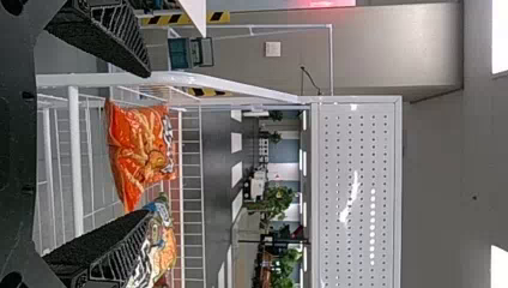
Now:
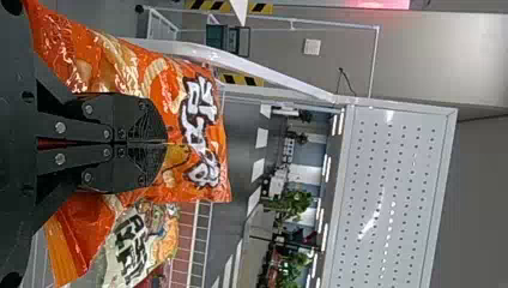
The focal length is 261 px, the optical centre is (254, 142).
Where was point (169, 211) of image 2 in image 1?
[165, 223]
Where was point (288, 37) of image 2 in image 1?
[248, 43]
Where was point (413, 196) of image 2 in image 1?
[378, 174]
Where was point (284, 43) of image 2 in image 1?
[246, 49]
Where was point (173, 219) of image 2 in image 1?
[169, 229]
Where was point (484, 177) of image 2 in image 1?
[442, 149]
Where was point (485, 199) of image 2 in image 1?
[446, 169]
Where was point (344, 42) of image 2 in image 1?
[302, 42]
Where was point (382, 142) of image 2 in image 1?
[345, 132]
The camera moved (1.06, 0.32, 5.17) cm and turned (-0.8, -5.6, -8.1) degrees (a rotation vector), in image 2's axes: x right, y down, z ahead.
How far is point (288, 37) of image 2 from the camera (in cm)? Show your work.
In image 1: (248, 43)
Lens distortion: small
Without the rotation = (248, 43) rotated by (0.8, 5.6, 8.1) degrees = (288, 40)
Shift in y = 40 - 37 = 3 px, too small to triangulate
Depth ≈ 212.0 cm
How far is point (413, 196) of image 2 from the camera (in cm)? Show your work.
In image 1: (378, 174)
Lens distortion: small
Without the rotation = (378, 174) rotated by (0.8, 5.6, 8.1) degrees = (405, 192)
Shift in x = 405 - 413 = -8 px, too small to triangulate
Depth ≈ 48.9 cm
